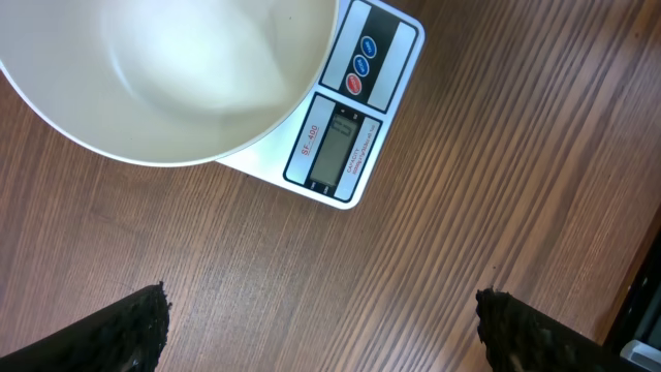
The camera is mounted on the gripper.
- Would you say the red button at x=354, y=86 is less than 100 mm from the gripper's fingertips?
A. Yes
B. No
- B. No
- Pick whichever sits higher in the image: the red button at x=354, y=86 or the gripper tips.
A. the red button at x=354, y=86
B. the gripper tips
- A. the red button at x=354, y=86
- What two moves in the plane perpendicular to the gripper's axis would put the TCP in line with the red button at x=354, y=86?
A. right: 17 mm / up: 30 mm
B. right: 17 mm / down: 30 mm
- A. right: 17 mm / up: 30 mm
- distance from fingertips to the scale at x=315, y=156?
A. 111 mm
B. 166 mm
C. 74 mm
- B. 166 mm
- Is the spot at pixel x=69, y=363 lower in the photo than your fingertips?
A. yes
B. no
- A. yes
